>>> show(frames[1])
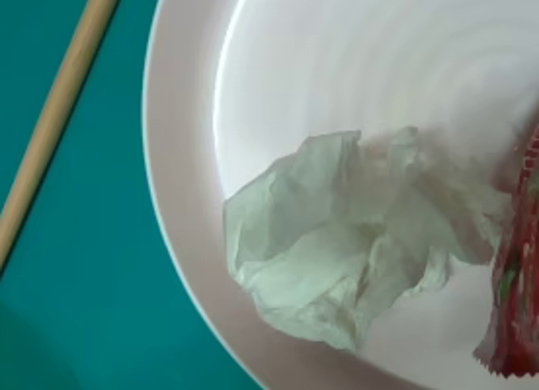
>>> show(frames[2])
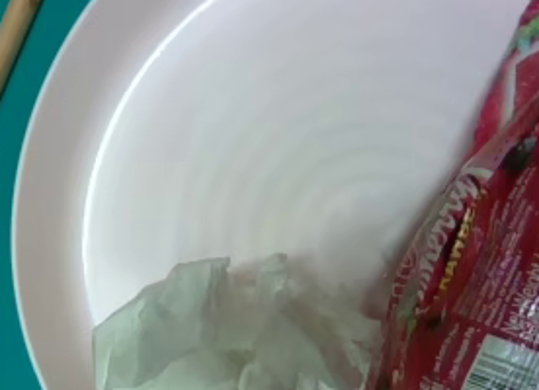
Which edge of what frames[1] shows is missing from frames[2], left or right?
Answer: left
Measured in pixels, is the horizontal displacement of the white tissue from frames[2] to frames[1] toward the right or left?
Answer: right
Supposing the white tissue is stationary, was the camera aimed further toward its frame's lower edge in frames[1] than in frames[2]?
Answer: yes
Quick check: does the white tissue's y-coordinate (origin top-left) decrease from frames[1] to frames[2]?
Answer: no
